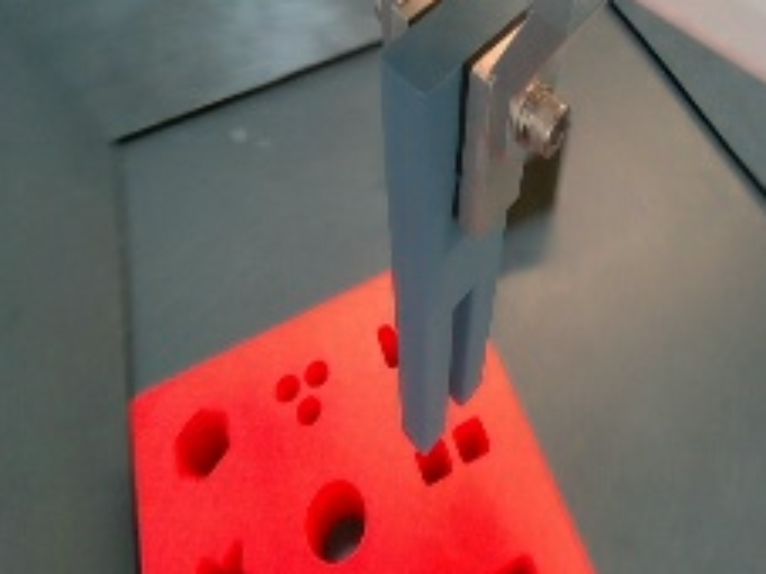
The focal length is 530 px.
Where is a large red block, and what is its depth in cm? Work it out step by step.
Position in the image: (295, 545)
Opposite edges: (139, 515), (556, 488)
Apparent size = sqrt((556 - 139)^2 + (515 - 488)^2) = 418 px
Physical size ≈ 24.5 cm
Distance = focal length * physical size / apparent size = 530 * 24.5 / 418 = 31.1 cm
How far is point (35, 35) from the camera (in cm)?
48.9
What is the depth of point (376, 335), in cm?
35.6
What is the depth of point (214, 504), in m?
0.309
